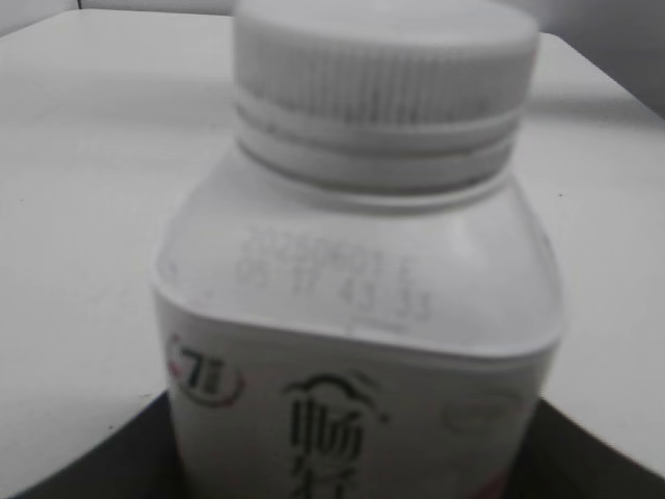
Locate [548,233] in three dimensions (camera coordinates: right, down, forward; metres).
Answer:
(0.106, 0.000, 0.252)

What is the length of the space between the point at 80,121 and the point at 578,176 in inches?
12.61

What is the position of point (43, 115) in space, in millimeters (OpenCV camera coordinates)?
(-197, -79, 351)

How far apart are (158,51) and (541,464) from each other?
19.80 inches

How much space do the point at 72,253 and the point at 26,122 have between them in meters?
0.168

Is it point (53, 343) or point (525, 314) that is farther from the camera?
point (525, 314)

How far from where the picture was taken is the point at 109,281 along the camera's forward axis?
0.209 meters

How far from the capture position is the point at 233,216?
0.834ft

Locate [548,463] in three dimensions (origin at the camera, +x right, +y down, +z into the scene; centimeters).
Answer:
(3.1, 3.3, 7.3)

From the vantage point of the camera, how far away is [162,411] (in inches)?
3.53

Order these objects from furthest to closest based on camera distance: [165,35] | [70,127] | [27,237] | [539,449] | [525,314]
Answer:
[165,35] > [70,127] > [27,237] > [525,314] > [539,449]

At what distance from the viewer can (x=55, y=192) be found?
267 millimetres

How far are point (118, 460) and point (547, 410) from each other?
0.069m

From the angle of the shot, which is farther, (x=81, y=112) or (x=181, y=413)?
(x=81, y=112)

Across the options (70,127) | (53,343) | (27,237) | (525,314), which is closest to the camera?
(53,343)

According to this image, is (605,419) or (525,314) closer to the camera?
(605,419)

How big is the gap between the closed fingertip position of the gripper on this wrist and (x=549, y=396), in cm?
8.7

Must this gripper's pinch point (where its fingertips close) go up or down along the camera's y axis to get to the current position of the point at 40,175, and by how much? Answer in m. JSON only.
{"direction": "up", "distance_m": 0.067}

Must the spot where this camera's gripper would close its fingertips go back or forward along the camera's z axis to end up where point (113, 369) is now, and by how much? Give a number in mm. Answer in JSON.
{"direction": "forward", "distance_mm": 52}

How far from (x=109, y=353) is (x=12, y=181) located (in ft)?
0.498

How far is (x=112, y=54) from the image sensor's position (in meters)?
0.478

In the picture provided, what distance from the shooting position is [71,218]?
247 millimetres

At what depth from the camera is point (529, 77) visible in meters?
0.432

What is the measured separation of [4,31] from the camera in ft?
1.728

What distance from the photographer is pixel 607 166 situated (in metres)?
0.316

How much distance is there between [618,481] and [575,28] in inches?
25.56

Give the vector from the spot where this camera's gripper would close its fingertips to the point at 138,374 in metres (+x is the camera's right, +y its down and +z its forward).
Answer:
(-0.067, 0.012, 0.050)
